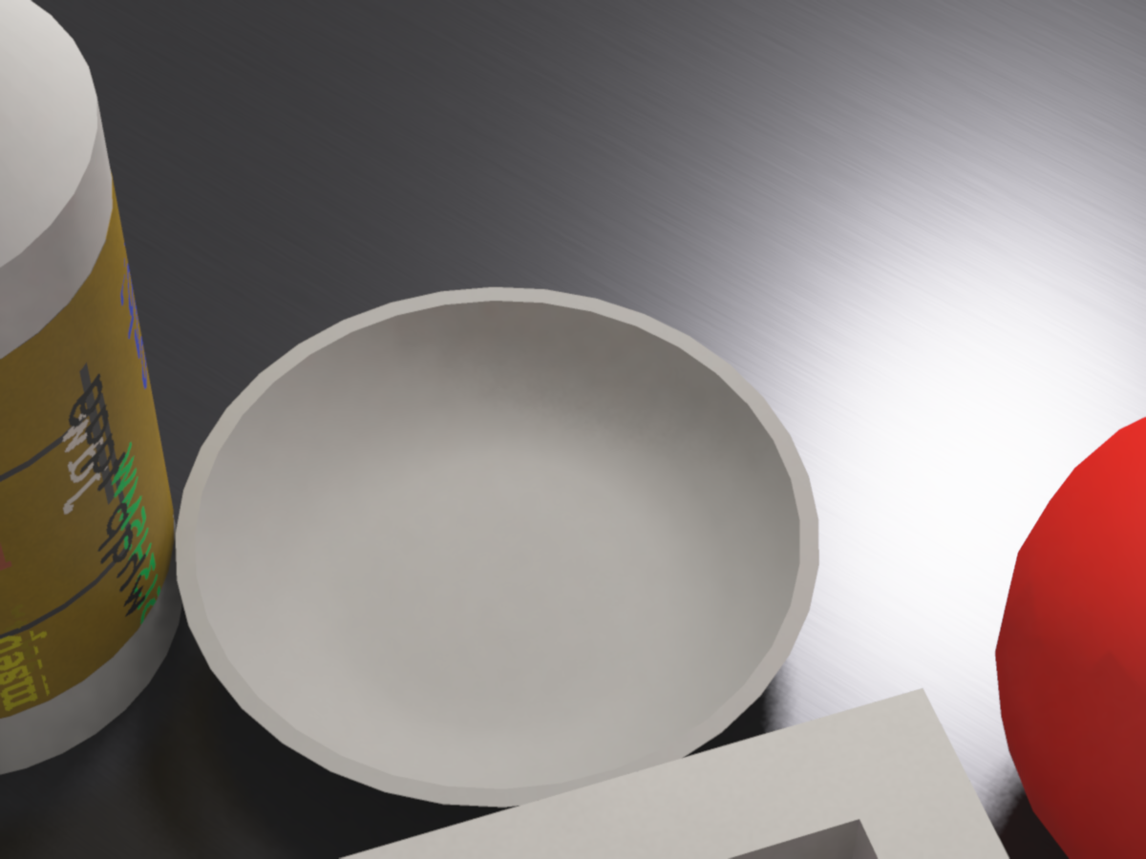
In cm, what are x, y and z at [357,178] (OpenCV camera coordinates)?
(-4.0, -4.6, 48.9)

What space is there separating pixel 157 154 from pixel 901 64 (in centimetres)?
14.3

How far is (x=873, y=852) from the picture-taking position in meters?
0.266

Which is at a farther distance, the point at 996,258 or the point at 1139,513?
the point at 996,258

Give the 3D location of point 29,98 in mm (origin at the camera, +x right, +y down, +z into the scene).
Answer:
(-69, -42, 337)

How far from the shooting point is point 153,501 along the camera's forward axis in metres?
0.400

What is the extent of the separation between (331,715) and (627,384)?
7.8cm

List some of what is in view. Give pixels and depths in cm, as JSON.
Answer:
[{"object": "bowl", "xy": [497, 546], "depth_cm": 43.2}]

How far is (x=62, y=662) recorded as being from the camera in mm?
395

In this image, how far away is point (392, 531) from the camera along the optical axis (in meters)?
0.433

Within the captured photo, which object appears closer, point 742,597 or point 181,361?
point 742,597

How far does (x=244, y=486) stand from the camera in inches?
16.76

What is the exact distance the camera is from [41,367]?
0.350 metres

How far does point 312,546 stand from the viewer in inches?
16.93

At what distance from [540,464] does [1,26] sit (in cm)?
13.7

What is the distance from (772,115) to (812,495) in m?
0.108

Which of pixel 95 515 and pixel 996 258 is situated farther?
pixel 996 258

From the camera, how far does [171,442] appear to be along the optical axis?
1.476ft
